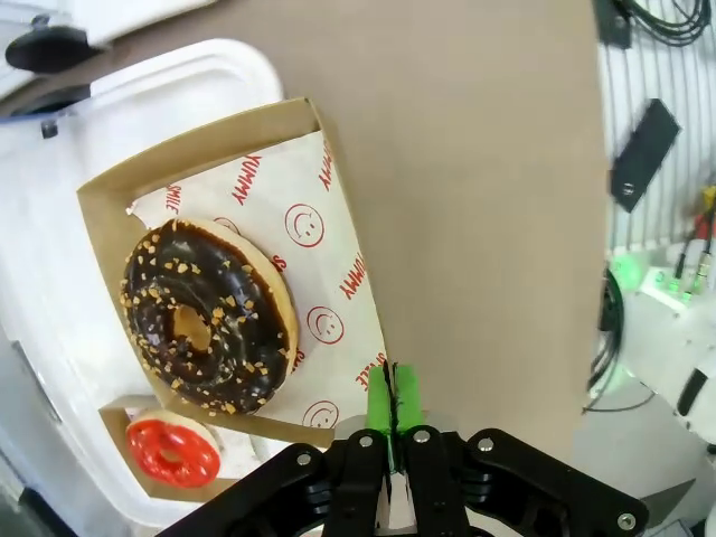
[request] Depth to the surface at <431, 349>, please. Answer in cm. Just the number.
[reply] 32.8
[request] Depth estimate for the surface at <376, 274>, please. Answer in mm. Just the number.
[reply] 300
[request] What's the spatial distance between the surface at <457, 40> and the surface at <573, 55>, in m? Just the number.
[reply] 0.095
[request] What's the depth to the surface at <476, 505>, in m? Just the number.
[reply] 0.097
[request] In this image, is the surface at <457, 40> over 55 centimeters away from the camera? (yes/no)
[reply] no
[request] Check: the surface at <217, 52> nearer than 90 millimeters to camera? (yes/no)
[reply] no
